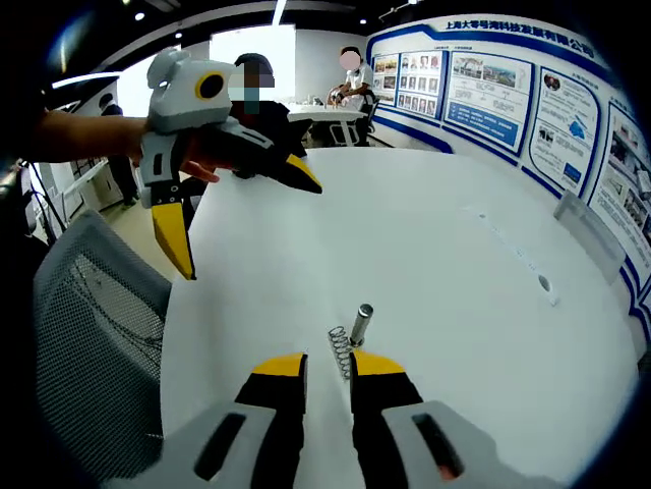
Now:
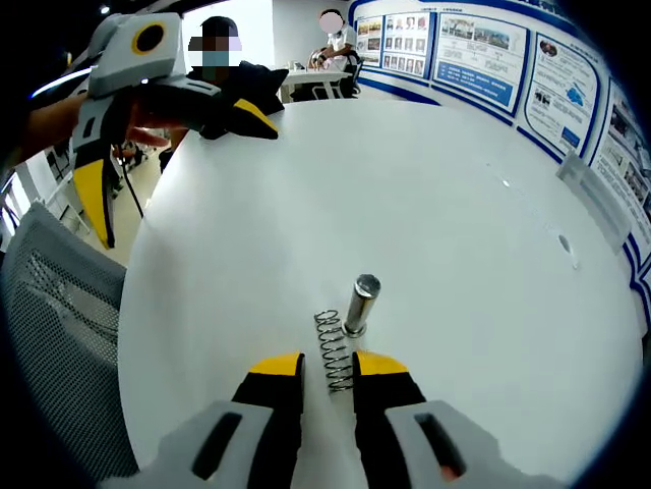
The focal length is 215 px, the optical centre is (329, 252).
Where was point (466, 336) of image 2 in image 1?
[438, 352]
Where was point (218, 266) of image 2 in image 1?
[256, 289]
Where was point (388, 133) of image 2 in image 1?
[395, 186]
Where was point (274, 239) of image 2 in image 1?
[300, 274]
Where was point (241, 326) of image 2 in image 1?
[275, 333]
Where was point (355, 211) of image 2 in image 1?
[362, 257]
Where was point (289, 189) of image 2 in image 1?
[312, 235]
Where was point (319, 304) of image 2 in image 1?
[331, 321]
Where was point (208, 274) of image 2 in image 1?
[248, 294]
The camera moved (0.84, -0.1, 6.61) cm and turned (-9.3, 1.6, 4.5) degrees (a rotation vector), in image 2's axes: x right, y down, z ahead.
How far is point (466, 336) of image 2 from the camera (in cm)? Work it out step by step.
In image 1: (438, 352)
Lens distortion: too large to triangulate
Estimated depth ≈ 12.6 cm
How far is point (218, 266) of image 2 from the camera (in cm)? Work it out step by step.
In image 1: (256, 289)
Lens distortion: too large to triangulate
Estimated depth ≈ 16.5 cm
